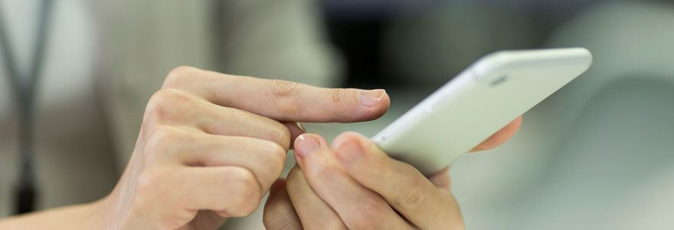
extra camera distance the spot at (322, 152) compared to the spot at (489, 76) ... 5.8 centimeters
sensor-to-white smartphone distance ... 26.2 centimeters
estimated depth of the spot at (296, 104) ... 32.4 centimeters
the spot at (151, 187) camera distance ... 28.2 centimeters
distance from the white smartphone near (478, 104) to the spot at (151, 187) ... 14.0 centimeters
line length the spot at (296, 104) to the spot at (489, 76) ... 11.5 centimeters
